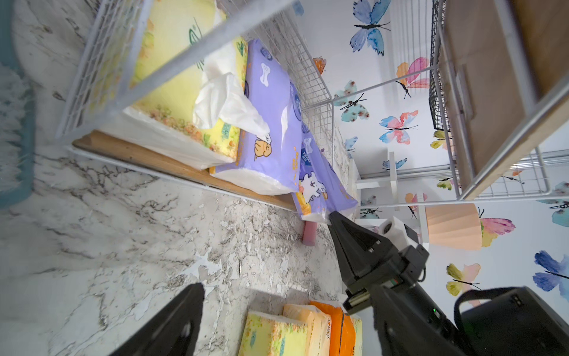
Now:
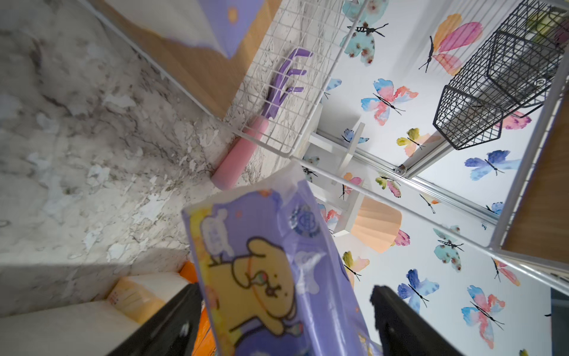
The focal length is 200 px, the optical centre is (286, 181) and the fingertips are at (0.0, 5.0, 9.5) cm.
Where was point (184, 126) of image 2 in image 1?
[284, 221]
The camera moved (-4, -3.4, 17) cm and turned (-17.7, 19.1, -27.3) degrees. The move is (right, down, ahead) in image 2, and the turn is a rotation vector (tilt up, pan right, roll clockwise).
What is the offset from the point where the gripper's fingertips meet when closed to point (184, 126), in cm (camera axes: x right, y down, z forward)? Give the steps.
Match in image 1: (284, 221)
Lens distortion: small, but non-square pixels can throw off triangulation
Estimated depth ≈ 15.5 cm
Right of the camera ≈ -8.0 cm
Down from the camera ≈ -4.0 cm
From the fingertips = (right, down, depth) - fingertips = (-8.0, -4.0, 15.5) - (0.0, 5.0, 9.5) = (-8.0, -9.0, 6.0) cm
Between the fingers? no
